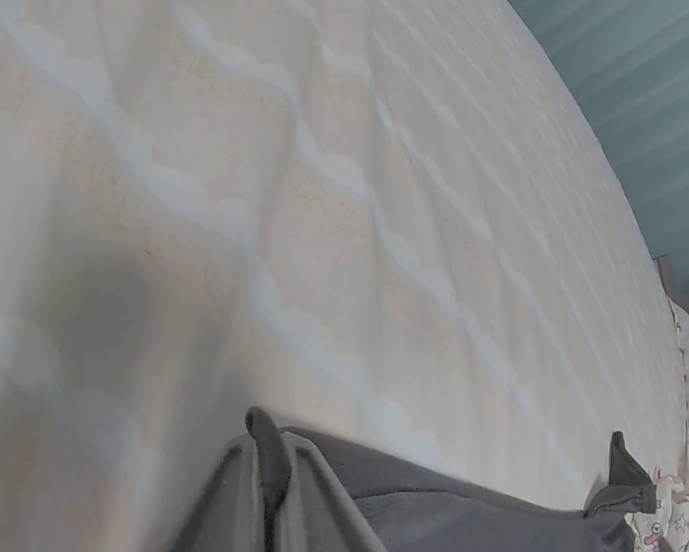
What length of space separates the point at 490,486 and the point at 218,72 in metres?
0.263

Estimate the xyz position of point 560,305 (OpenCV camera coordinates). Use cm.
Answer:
(20.4, 2.9, 34.0)

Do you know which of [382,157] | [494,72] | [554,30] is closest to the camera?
[382,157]

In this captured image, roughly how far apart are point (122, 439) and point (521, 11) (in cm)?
148.1

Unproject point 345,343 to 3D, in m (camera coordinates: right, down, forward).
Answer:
(0.001, 0.028, 0.157)

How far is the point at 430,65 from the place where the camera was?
30.5 cm

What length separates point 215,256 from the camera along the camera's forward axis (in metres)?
0.129

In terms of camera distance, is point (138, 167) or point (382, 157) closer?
point (138, 167)

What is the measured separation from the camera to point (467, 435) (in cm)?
19.8

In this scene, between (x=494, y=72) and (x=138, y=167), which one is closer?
(x=138, y=167)

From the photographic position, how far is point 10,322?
0.080 metres

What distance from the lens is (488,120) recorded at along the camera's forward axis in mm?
351

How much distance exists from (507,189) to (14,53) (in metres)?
0.351

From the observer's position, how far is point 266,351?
5.22 inches

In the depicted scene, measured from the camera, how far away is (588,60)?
1080mm

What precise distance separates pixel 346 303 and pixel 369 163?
0.082 meters

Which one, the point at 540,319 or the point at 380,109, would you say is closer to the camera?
the point at 380,109

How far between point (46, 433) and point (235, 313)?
0.072 meters

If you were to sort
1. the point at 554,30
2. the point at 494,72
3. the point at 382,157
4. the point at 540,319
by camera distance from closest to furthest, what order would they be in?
the point at 382,157 → the point at 540,319 → the point at 494,72 → the point at 554,30

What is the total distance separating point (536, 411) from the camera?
0.854 feet

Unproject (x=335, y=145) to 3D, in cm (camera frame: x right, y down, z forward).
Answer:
(-0.3, -6.6, 18.7)

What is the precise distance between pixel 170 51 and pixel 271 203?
8.3cm

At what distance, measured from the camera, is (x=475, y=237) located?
25.4cm
